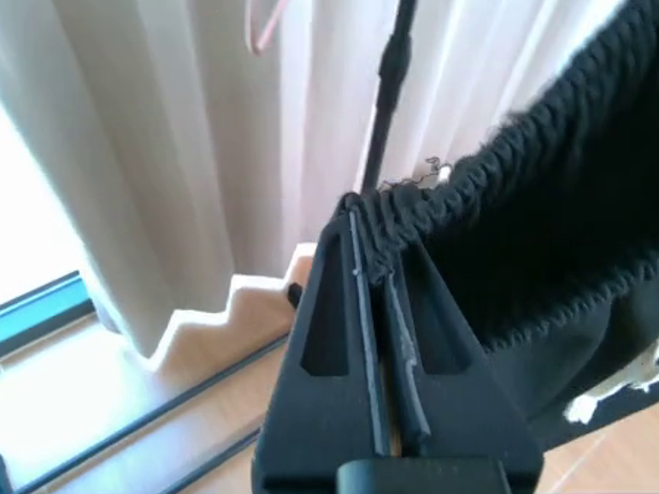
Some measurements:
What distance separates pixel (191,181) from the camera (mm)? ~832 millimeters
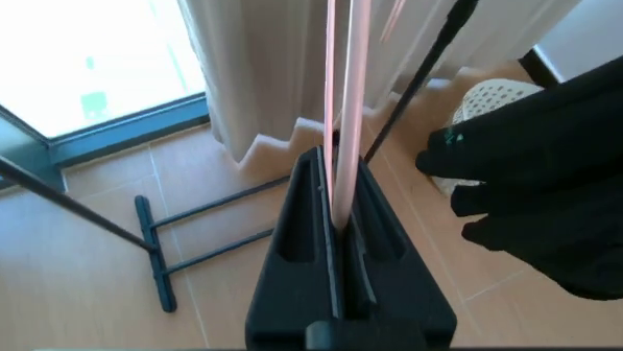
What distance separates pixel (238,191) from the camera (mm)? ~1198 millimeters
